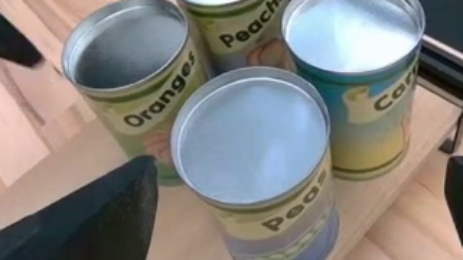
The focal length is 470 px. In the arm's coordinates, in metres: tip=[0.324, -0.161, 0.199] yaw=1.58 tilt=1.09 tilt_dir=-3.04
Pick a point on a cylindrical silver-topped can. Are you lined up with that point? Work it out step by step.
Cylindrical silver-topped can: at (134, 70)
Where the gripper would land if lowered vertically: below the image
Offset right in the image ≈ -0.086 m
Offset up in the image ≈ 0.105 m
Image right, in the arm's axes = (cos(yaw), sin(yaw)) = (cos(1.58), sin(1.58)) = (-0.009, 1.000)
Image up, in the arm's axes = (-sin(yaw), cos(yaw)) = (-1.000, -0.009)
Move = offset right · image right + offset up · image up = -0.086 · (-0.009, 1.000) + 0.105 · (-1.000, -0.009) = (-0.104, -0.087) m
Target = tip + move = (0.324, -0.161) + (-0.104, -0.087) = (0.220, -0.248) m
Distance to move = √((-0.104)² + (-0.087)²) = 0.136 m
Lined up (within 0.02 m)? 0.136 ≥ 0.02, so no
